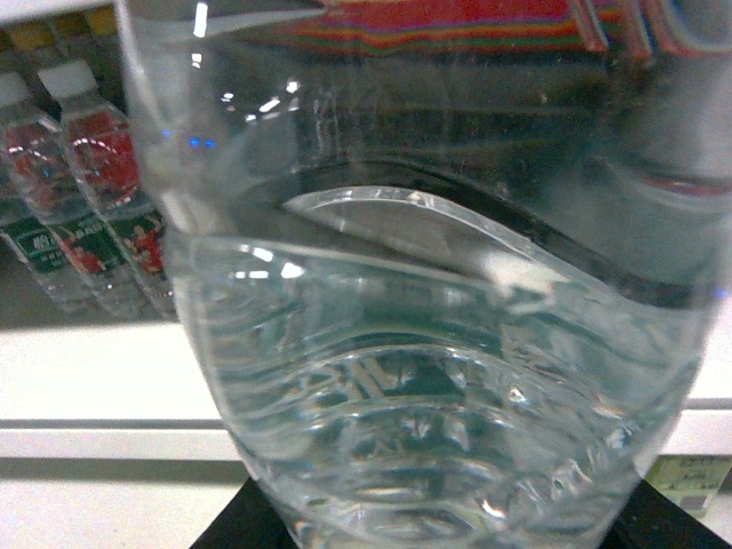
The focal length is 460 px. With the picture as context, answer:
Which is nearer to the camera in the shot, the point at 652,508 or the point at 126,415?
the point at 652,508

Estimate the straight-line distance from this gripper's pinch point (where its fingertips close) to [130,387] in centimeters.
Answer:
35.7

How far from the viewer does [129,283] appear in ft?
1.373

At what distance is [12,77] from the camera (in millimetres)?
331

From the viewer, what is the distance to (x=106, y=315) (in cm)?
46.1

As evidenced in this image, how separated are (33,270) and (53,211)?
0.318 ft

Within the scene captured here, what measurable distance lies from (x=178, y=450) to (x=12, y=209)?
25.4 centimetres

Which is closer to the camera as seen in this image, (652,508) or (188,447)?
(652,508)

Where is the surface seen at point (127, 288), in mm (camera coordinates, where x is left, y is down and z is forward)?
(229, 5, 421)

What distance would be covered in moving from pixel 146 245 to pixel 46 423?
16.9cm

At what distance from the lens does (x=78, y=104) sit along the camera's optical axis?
0.319m

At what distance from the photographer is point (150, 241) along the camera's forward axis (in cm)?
36.9

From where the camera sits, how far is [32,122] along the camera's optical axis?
0.345 metres

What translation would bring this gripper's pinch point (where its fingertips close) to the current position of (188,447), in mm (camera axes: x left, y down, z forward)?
(151, 103, 245)

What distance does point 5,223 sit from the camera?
394mm

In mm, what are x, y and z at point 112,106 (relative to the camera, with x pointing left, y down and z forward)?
(191, -129, 331)

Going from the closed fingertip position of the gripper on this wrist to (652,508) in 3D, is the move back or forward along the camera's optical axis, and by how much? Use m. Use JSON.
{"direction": "back", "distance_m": 0.037}

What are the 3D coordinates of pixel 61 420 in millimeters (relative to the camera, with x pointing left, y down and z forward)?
(254, 111, 367)

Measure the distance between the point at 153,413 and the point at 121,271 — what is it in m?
0.136

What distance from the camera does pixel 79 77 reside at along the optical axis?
312 millimetres

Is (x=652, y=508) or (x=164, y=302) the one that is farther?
(x=164, y=302)

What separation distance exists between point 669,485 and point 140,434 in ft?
1.328

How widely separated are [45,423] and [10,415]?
0.033 metres

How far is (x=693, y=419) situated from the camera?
27.0 centimetres
